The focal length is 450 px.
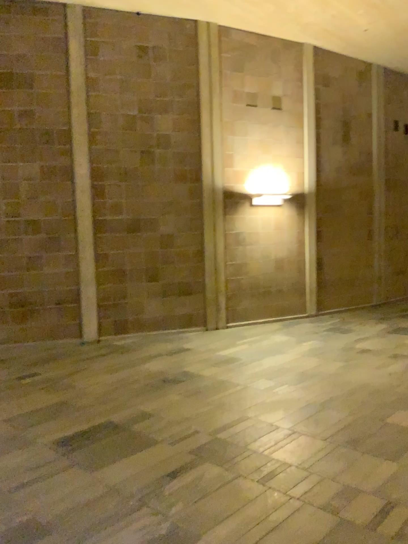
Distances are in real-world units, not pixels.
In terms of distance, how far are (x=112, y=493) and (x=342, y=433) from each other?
5.49 ft

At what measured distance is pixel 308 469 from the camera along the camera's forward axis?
2.80 m

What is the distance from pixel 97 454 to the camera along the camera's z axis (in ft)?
10.1

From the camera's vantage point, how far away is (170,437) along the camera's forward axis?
3.32 metres

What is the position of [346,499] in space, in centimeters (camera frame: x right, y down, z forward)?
(78, 128, 248)

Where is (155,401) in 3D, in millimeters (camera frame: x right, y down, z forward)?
(-429, 1212, 4055)

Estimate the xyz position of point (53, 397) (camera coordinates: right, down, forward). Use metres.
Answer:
(-1.39, 1.22, 4.20)

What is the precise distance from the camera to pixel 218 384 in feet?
14.6

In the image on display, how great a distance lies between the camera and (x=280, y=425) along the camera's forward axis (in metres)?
3.47

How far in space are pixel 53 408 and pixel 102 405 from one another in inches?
16.5

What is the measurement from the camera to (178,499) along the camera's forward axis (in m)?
2.53

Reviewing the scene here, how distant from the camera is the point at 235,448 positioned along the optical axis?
10.2 feet

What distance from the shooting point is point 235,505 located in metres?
2.45

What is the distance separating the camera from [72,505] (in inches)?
98.3
